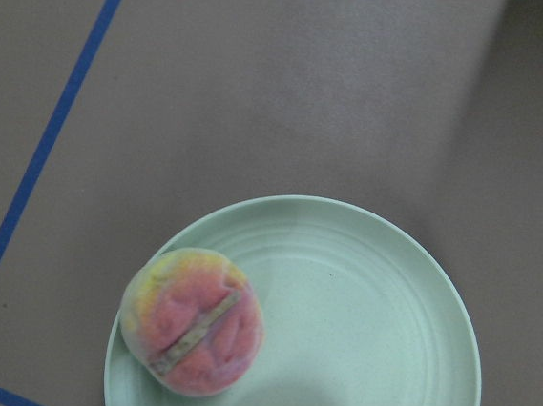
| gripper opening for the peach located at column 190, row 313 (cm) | 8.2 |
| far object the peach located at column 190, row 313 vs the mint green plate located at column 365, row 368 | mint green plate |
